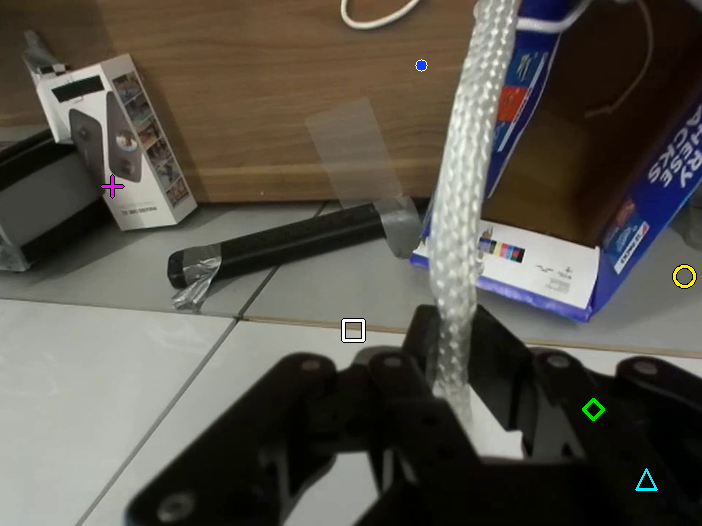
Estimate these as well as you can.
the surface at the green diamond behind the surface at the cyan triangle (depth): 2 centimeters.
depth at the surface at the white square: 54 centimeters.
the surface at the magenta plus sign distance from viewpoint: 79 centimeters.
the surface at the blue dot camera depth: 61 centimeters.
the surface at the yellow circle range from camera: 52 centimeters.
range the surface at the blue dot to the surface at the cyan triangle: 59 centimeters.
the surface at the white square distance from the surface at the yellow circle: 33 centimeters.
